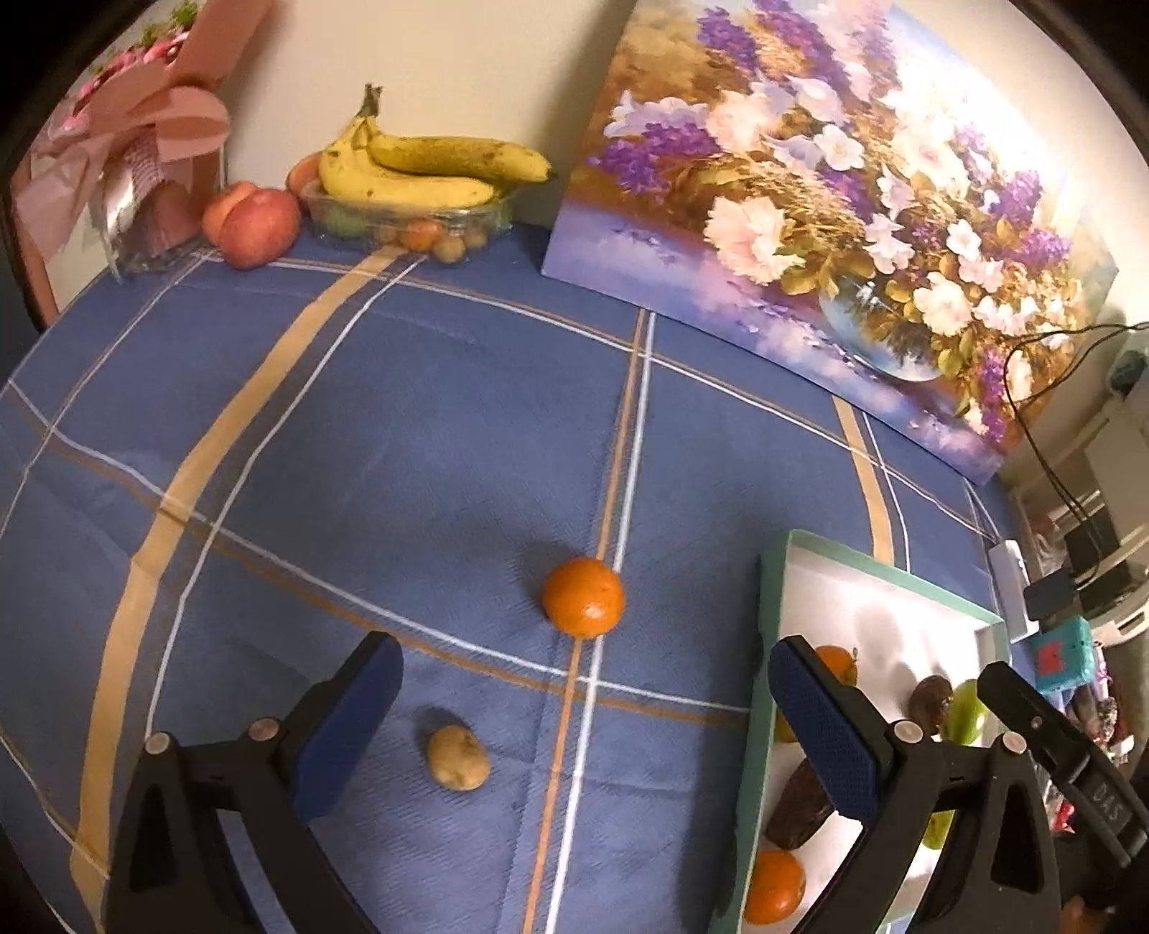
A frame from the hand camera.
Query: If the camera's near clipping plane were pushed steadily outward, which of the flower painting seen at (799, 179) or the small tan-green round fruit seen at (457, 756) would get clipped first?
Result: The small tan-green round fruit
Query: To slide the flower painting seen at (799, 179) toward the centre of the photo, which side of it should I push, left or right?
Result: Right
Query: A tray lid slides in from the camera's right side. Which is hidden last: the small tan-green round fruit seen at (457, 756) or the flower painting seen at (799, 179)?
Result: The small tan-green round fruit
